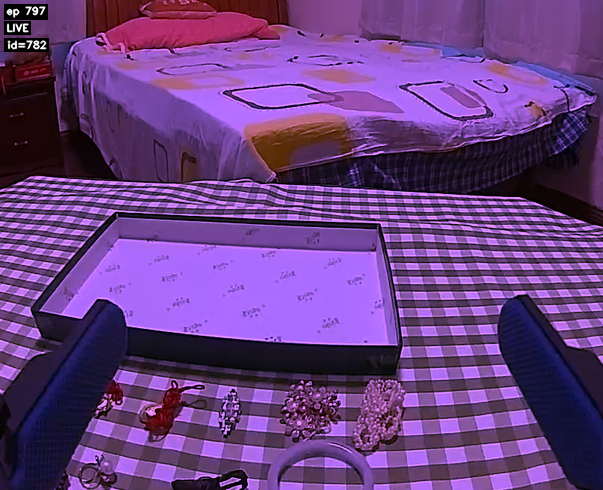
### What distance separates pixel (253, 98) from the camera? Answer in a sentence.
In camera coordinates, pixel (253, 98) has a depth of 0.963 m.

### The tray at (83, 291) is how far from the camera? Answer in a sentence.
The tray at (83, 291) lies at roughly 0.454 m from the camera.

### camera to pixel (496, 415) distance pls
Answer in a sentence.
From where the picture was taken, pixel (496, 415) is about 0.323 m away.

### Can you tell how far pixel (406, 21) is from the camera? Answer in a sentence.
The camera sees pixel (406, 21) at a depth of 1.965 m.

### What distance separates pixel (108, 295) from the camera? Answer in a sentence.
Pixel (108, 295) lies at roughly 0.452 m from the camera.

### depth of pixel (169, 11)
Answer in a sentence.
Pixel (169, 11) lies at roughly 2.155 m from the camera.

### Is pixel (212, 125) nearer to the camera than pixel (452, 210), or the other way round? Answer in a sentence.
Between pixel (452, 210) and pixel (212, 125), the lens is nearest to pixel (452, 210).

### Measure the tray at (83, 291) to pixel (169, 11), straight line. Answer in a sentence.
A straight line from the tray at (83, 291) to pixel (169, 11) would be 2.186 m long.

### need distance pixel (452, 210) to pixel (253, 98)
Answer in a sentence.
Taking depth into account, pixel (452, 210) and pixel (253, 98) are 0.516 m apart.

